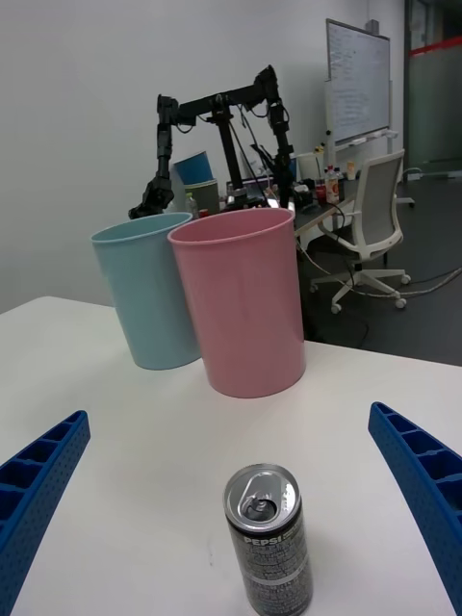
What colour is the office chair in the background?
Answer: White or light grey
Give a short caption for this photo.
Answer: Two bins and a drink can on a white table
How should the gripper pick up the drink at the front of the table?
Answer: Keep it upright and grip its sides gently
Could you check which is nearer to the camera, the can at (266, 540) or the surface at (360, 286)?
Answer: The can at (266, 540)
